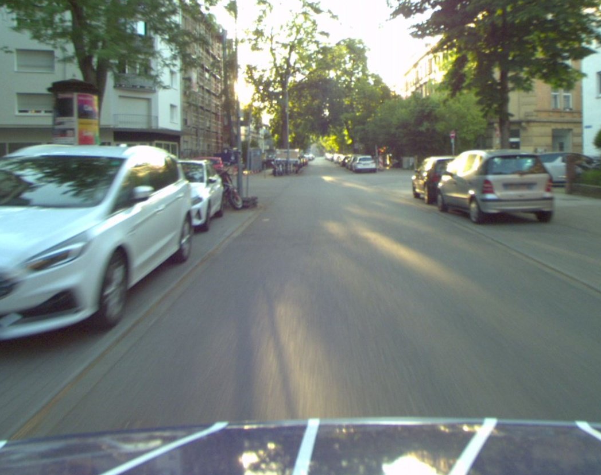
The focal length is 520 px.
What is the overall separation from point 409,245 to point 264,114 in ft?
126

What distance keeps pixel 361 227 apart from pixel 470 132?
33.5 metres

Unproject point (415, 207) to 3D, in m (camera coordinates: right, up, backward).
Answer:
(3.61, 1.01, -16.21)

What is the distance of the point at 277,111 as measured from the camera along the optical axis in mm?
46335

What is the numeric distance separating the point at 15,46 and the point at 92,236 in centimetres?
3324

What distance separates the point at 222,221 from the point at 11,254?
9.01m

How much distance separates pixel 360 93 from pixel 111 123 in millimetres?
35246

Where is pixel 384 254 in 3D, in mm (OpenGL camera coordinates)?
(1358, -232, -8516)

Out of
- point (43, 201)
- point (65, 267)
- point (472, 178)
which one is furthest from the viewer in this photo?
point (472, 178)

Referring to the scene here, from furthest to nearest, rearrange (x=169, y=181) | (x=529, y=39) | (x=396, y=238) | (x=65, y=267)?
(x=529, y=39)
(x=396, y=238)
(x=169, y=181)
(x=65, y=267)

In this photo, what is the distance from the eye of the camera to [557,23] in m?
13.5

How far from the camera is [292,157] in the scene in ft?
149

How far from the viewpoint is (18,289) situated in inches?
160

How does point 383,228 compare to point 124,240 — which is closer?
point 124,240

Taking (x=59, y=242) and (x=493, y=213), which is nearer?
(x=59, y=242)

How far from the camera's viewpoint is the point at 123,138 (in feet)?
114

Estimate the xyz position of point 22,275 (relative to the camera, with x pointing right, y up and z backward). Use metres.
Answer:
(-2.06, -0.25, -4.03)

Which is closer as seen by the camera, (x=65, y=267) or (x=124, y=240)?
(x=65, y=267)

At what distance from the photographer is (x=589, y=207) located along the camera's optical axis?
46.7ft

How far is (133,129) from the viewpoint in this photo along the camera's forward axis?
33398 mm

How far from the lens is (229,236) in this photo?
35.9ft

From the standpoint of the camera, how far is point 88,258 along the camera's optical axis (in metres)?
4.45

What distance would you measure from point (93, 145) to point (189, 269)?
460 inches
